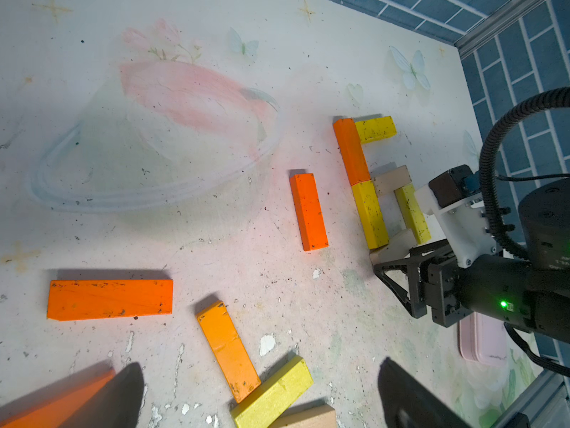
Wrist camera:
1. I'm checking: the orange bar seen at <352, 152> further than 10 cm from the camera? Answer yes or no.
Yes.
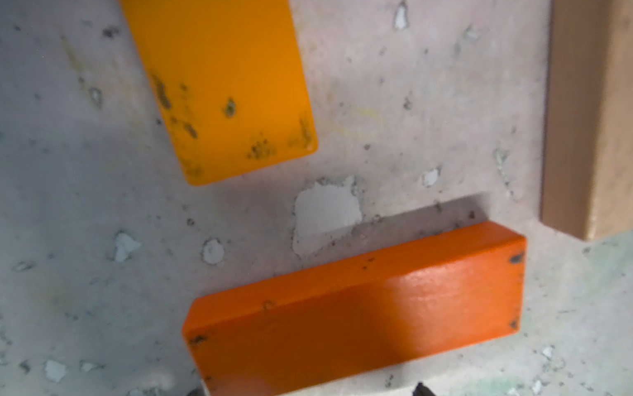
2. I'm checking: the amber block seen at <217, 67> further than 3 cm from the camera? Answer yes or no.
Yes.
